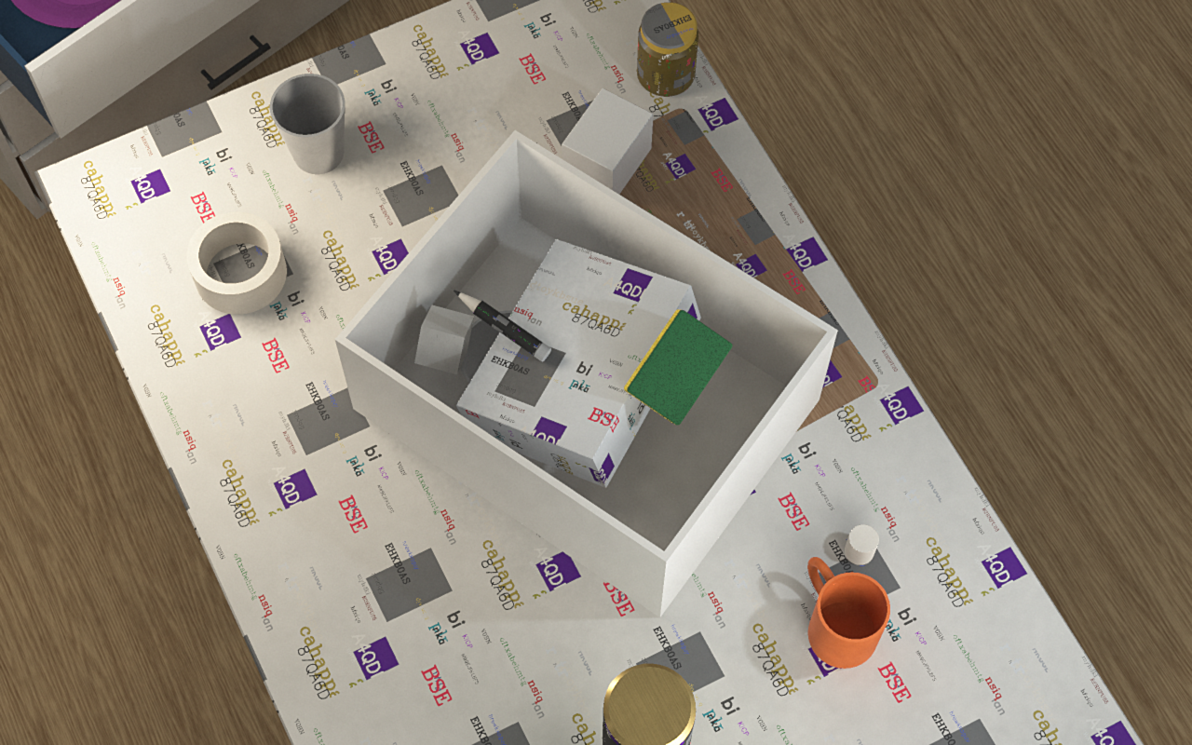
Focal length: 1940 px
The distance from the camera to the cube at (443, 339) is 2.01m.
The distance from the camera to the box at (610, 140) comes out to 2.14m.
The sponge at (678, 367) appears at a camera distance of 1.92m.
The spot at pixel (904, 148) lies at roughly 3.01m from the camera.
